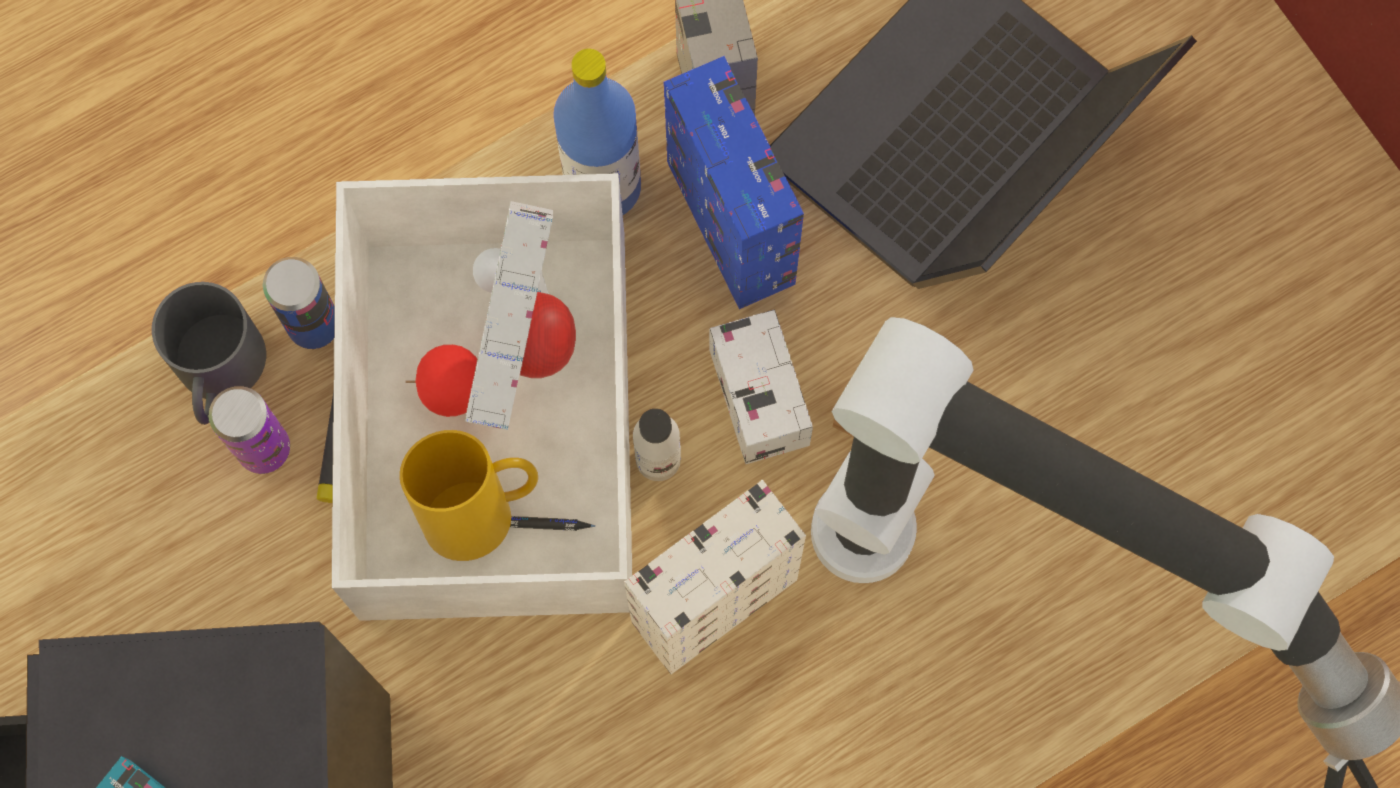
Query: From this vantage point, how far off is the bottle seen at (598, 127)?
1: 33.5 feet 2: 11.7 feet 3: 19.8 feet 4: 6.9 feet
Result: 4
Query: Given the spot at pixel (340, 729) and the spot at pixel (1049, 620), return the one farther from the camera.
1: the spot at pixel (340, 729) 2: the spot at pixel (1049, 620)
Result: 2
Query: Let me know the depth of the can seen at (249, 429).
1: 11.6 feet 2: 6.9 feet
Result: 2
